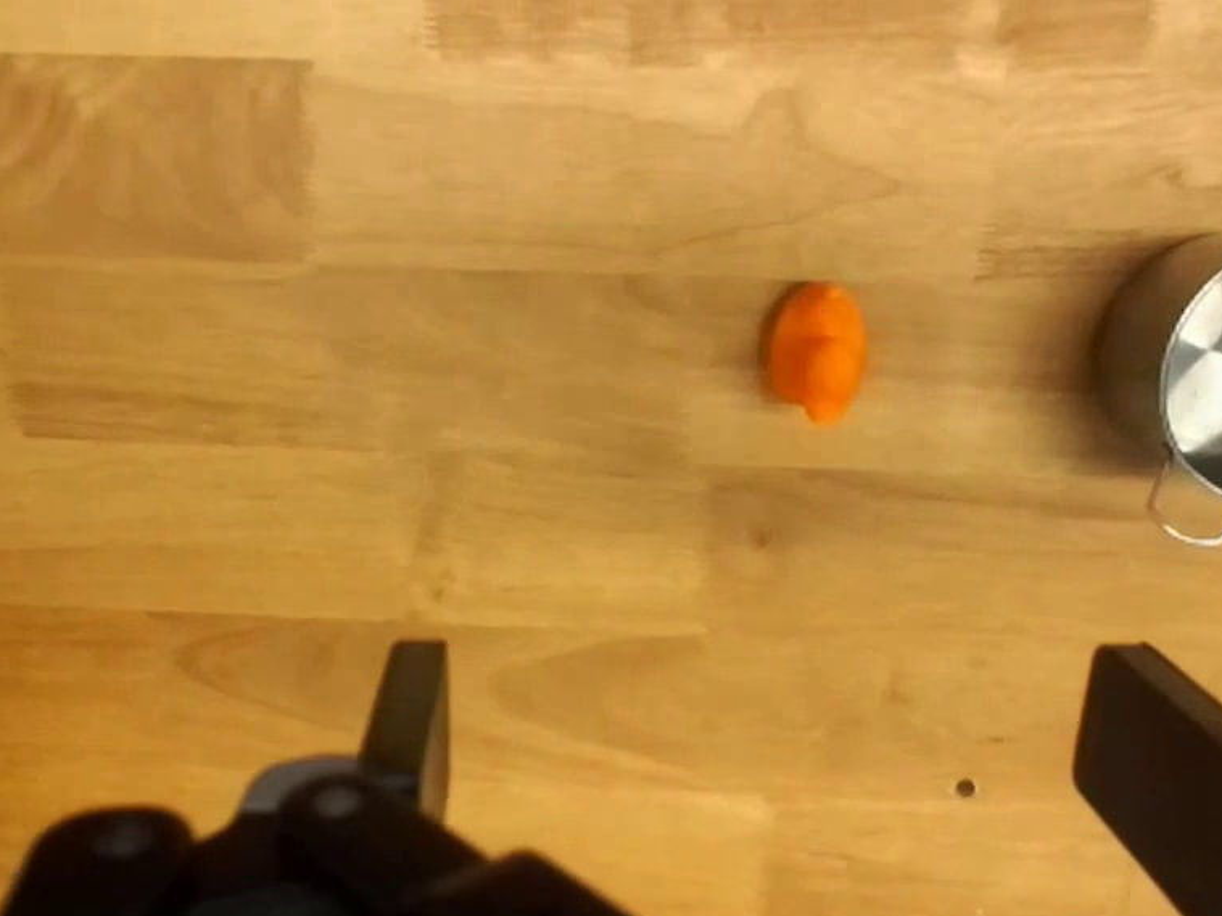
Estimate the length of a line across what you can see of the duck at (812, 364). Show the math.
True span ≈ 5.7 cm
Edges: (812, 280), (812, 422)
Span in the image = 422 − 280 = 142 px
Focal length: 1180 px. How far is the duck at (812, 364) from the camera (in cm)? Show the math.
Distance from the camera = focal length × true span / span in the image = 1180 × 5.7 / 142 = 47.4 cm
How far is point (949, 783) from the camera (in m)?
0.547
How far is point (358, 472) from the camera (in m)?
0.520
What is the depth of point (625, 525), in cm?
51.8
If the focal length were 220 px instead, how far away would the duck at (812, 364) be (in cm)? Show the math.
Distance from the camera = focal length × true span / span in the image = 220 × 5.7 / 142 = 8.8 cm
